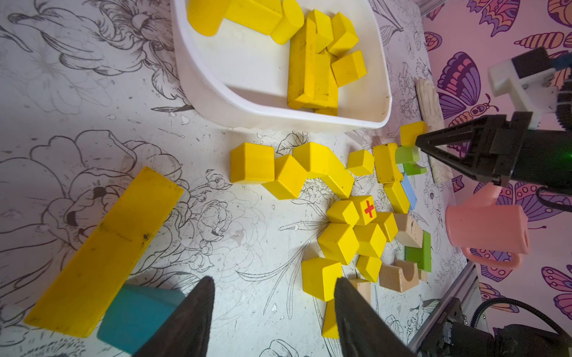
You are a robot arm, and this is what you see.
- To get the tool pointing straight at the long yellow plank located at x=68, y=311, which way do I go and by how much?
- 11.0 centimeters to the left / 2.0 centimeters down
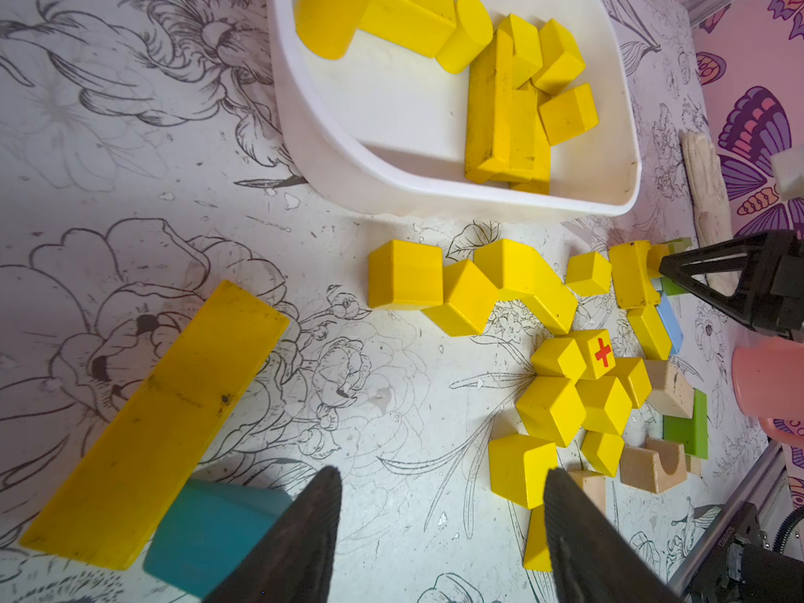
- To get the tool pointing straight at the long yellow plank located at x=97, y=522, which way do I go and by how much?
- 10.9 centimeters to the left / 2.0 centimeters down
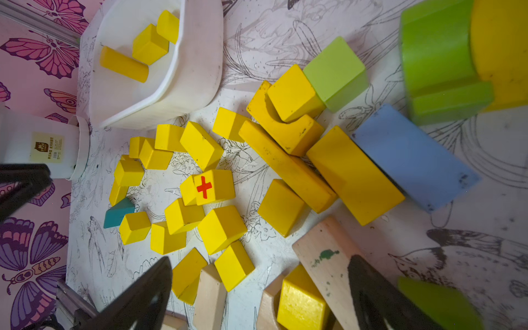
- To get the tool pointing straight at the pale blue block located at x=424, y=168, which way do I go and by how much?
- 9.3 centimeters to the right / 3.7 centimeters up
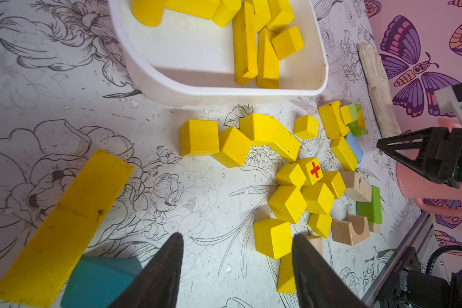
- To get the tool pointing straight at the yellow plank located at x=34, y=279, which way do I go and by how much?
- 12.3 centimeters to the left / 3.4 centimeters down
